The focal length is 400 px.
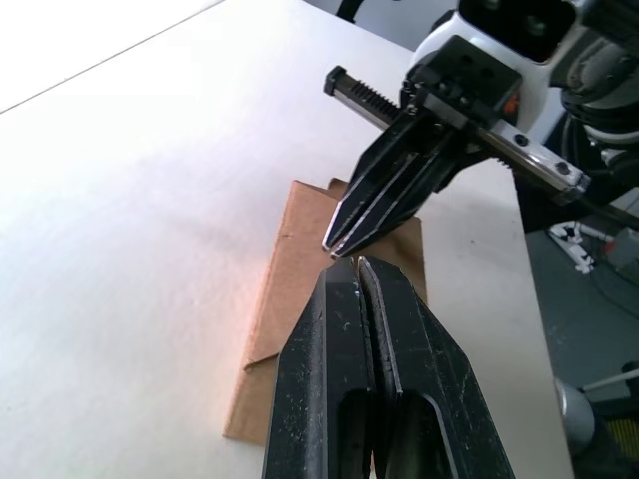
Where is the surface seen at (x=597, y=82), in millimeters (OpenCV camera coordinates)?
(161, -91, 223)

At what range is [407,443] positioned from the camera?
0.193 ft

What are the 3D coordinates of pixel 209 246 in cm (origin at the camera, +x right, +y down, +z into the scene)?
(-6.2, 0.4, 22.0)

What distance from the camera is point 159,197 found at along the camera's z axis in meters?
0.231

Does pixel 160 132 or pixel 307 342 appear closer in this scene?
pixel 307 342

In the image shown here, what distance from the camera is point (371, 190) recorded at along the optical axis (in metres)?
0.149

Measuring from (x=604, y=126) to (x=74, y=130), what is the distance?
1.129ft

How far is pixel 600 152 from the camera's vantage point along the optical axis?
0.325 meters

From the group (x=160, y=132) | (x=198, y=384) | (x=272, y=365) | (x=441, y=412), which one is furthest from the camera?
(x=160, y=132)

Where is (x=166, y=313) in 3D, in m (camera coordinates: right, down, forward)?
(-0.073, 0.035, 0.187)

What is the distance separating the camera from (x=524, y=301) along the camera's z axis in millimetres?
283

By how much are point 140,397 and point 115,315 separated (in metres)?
0.041

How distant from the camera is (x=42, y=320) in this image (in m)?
0.166

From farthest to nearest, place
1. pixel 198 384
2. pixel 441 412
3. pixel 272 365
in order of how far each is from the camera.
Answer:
pixel 198 384
pixel 272 365
pixel 441 412

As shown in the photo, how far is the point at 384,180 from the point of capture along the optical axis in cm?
15.0

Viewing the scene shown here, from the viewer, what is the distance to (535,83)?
6.27 inches

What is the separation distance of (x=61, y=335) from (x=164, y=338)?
4.1cm

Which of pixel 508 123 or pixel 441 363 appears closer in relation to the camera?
pixel 441 363

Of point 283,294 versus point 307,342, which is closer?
point 307,342

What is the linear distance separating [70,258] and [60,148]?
80 millimetres

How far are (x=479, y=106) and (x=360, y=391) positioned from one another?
129 mm

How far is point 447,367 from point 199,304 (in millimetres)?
156

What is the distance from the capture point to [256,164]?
27.8 centimetres
